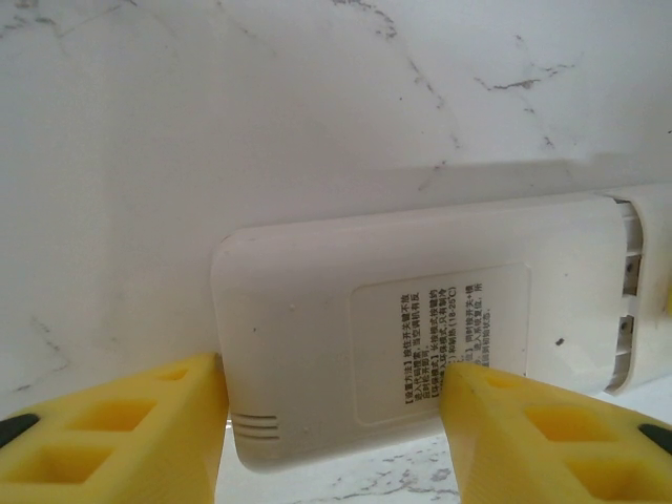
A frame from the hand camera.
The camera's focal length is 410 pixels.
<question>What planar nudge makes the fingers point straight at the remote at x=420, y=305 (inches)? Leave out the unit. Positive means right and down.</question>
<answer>(+0.7, -0.8)</answer>
